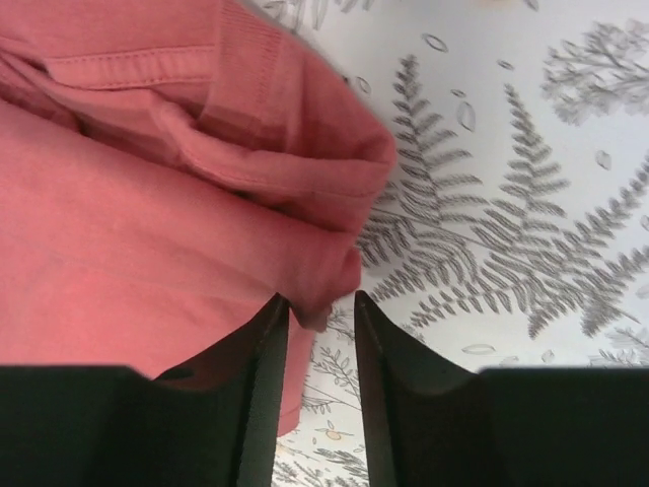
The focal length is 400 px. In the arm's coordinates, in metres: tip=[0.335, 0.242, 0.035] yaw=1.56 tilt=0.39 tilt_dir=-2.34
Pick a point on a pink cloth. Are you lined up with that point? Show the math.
Pink cloth: pixel (195, 171)
Going straight down, the gripper lands at: (321, 299)
Offset right in the image ≈ -0.043 m
Offset up in the image ≈ 0.047 m
Image right, in the arm's axes = (cos(yaw), sin(yaw)) = (cos(1.56), sin(1.56)) = (0.011, 1.000)
Image up, in the arm's axes = (-sin(yaw), cos(yaw)) = (-1.000, 0.011)
Move = offset right * image right + offset up * image up = -0.043 * (0.011, 1.000) + 0.047 * (-1.000, 0.011) = (-0.047, -0.042) m
Target = tip + move = (0.335, 0.242) + (-0.047, -0.042) = (0.288, 0.200) m
Distance to move = sqrt((-0.047)^2 + (-0.042)^2) = 0.063 m
Lined up (within 0.02 m)? 0.063 >= 0.02, so no
